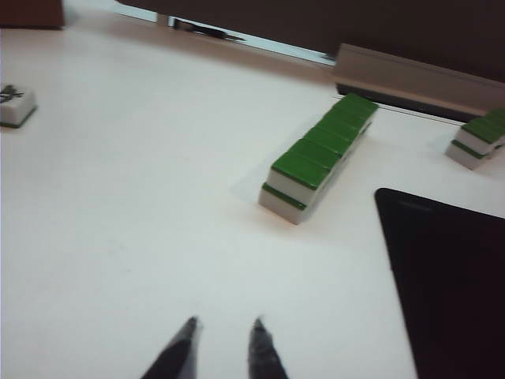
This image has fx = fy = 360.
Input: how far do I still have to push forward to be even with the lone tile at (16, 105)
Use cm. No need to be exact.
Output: 25
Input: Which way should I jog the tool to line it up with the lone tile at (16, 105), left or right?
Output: left
